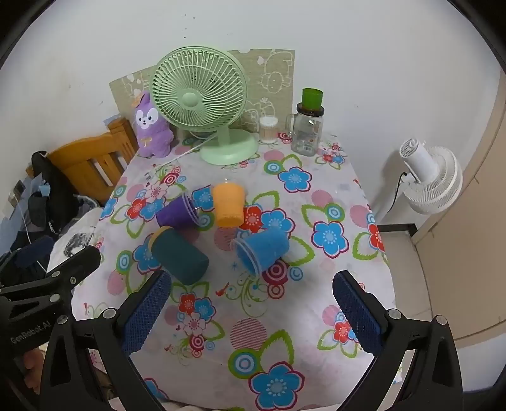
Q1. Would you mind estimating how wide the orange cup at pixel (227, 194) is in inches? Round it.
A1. 2 inches

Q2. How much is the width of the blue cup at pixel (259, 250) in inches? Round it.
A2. 2 inches

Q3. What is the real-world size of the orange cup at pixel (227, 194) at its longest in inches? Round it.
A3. 4 inches

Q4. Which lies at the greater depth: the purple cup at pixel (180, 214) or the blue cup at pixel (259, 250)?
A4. The purple cup

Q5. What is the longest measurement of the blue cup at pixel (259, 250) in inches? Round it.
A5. 4 inches

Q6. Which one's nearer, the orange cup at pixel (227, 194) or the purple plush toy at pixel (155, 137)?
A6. The orange cup

